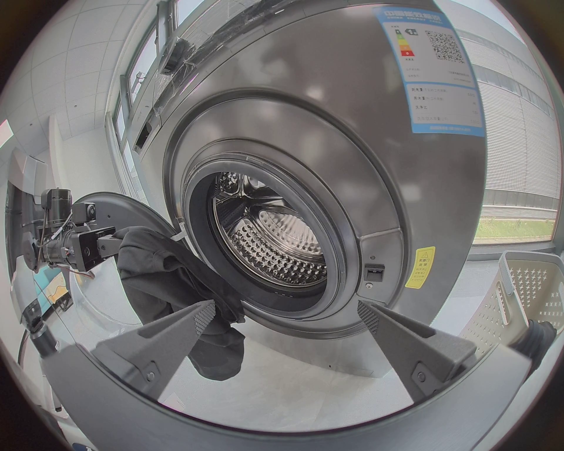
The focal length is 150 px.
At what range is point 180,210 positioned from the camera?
29.4 cm

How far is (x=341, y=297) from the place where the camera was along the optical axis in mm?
189

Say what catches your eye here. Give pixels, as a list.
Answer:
- dark cloth (540, 341)

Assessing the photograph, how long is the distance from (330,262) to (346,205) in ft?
0.230

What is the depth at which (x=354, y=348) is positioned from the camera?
0.753 ft

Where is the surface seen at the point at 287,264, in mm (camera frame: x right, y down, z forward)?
(17, 121, 460)

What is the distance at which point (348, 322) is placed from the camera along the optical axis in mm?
205

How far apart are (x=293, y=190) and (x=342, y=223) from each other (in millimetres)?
58

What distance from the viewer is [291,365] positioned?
40.5 centimetres

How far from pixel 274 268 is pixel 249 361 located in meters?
0.392

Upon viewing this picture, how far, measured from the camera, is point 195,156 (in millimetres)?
195

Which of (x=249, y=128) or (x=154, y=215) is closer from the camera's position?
(x=249, y=128)

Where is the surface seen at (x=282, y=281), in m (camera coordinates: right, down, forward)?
(0.002, 0.145, 0.384)

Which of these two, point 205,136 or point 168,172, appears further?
point 168,172

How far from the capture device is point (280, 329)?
0.323 m

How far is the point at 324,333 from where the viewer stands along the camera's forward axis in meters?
0.252

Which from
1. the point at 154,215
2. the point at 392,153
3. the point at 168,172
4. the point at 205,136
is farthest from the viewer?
the point at 154,215

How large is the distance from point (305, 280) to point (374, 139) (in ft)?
1.101
